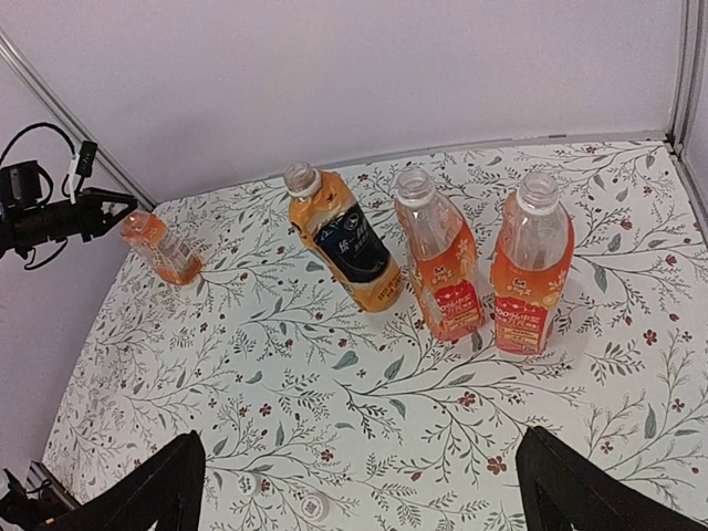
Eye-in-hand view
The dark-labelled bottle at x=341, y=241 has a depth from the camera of 359 mm.
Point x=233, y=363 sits 498 mm from the camera.
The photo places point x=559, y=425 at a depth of 304 mm.
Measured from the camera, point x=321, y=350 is 458 mm away.
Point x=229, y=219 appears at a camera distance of 706 mm.
